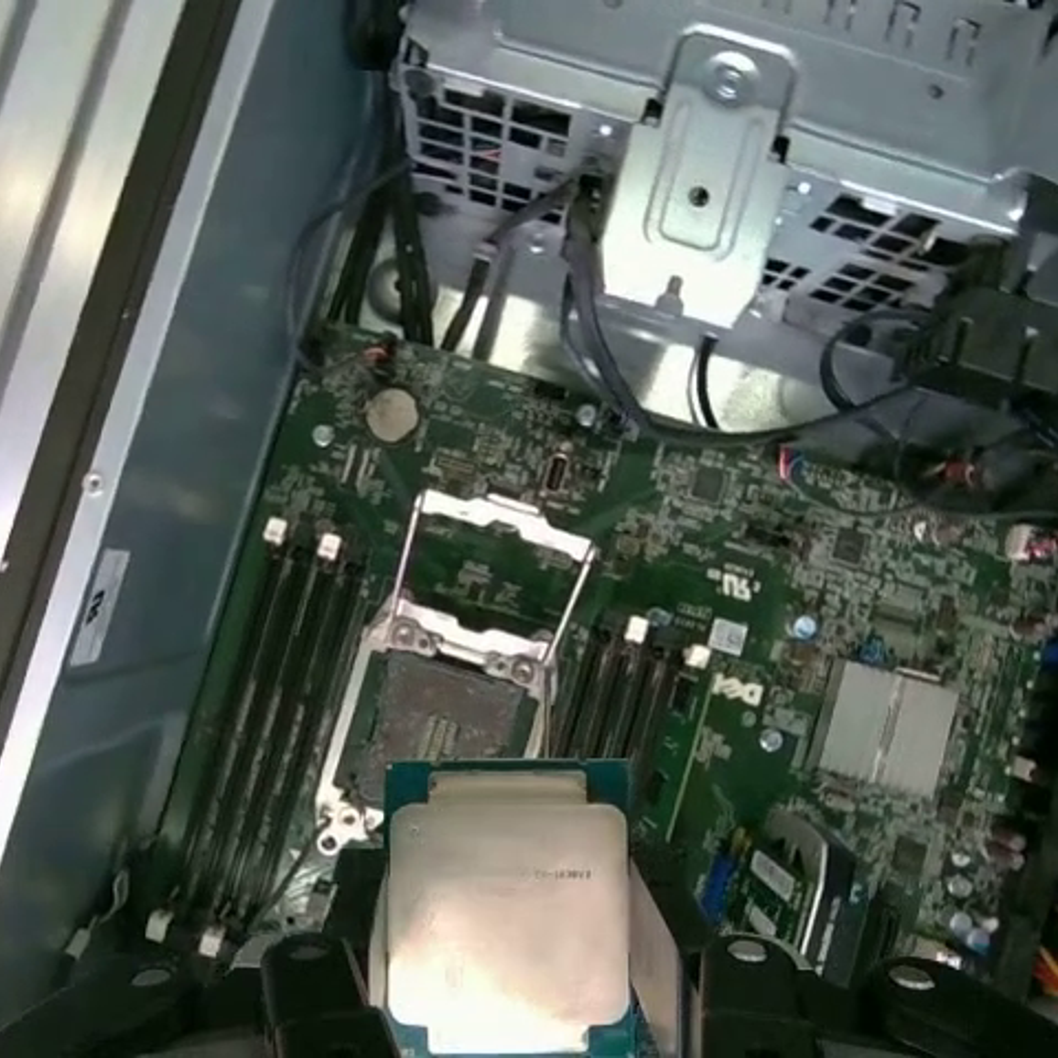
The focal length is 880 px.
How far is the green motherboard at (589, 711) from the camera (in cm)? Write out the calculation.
True size ≈ 30.3 cm
Opposite edges: (225, 608), (999, 827)
Size in pixels = √((999 − 225)² + (827 − 608)²) = 804 px
Distance = focal length × true size ÷ size in pixels = 880 × 30.3 ÷ 804 = 33.2 cm
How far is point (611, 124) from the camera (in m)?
0.264
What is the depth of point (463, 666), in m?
0.325
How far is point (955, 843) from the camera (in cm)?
32.5
